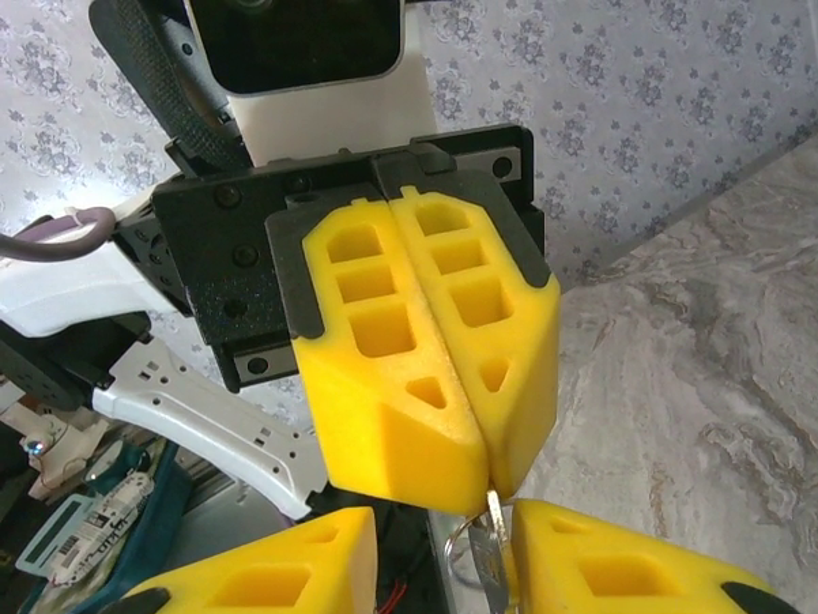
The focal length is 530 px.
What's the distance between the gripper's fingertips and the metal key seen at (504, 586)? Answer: approximately 0.014m
